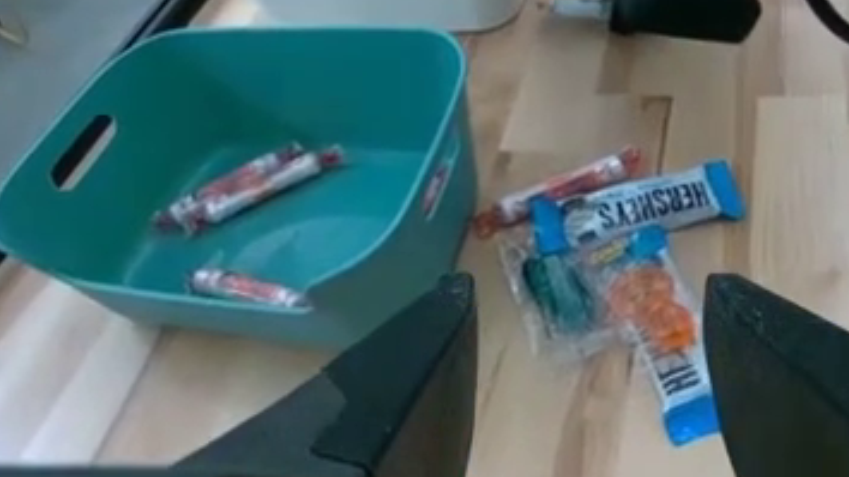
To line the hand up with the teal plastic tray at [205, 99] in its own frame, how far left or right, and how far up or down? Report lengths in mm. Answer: left 186 mm, down 54 mm
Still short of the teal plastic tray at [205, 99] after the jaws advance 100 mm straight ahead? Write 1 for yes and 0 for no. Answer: 1
